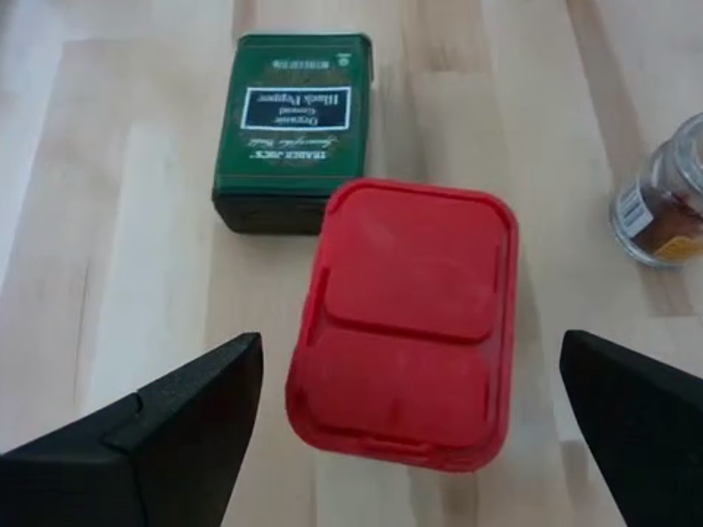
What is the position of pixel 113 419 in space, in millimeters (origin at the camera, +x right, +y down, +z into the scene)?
(-33, 22, 67)

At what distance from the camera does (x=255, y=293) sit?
19.4 centimetres

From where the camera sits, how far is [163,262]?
201 millimetres

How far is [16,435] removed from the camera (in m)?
0.179

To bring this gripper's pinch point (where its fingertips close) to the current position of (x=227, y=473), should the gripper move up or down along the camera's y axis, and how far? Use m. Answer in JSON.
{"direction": "down", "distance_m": 0.019}

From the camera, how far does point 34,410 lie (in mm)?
182

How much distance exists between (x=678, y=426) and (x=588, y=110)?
188 millimetres

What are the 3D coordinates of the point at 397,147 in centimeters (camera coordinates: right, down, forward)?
(2.1, -5.3, 21.6)

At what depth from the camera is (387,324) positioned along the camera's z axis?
0.337 feet

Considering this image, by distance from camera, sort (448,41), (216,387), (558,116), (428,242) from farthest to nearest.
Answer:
1. (448,41)
2. (558,116)
3. (428,242)
4. (216,387)

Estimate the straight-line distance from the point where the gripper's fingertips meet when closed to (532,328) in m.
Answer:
0.092

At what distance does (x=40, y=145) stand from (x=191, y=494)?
0.216 meters

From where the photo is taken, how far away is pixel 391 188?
0.382 ft

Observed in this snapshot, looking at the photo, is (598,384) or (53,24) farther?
(53,24)

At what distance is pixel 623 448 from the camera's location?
0.270 feet

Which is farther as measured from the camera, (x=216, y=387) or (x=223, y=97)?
(x=223, y=97)

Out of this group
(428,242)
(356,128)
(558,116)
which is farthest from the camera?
(558,116)

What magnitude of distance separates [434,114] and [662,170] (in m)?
0.100

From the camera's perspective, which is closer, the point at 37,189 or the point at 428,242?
the point at 428,242

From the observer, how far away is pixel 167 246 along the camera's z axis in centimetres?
20.4

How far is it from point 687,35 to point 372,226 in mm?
229

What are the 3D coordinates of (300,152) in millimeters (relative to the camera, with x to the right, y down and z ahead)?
(-19, -42, 182)

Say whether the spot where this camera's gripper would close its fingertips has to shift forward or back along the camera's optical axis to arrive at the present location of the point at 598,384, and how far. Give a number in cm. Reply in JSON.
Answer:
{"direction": "back", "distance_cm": 2.0}

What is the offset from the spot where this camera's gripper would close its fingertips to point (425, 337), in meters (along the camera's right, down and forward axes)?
(0.001, -0.004, -0.007)

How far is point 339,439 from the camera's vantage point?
9.7cm

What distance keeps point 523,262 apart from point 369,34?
0.463 feet

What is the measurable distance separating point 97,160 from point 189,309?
8.9 centimetres
